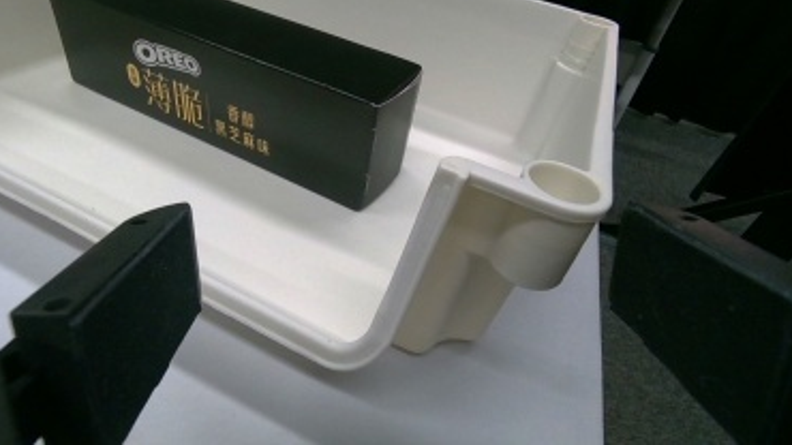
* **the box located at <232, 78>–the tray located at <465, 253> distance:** 13.4 cm
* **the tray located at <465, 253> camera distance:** 11.5 cm
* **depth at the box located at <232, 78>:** 20.0 cm
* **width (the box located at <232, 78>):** 6.9 cm
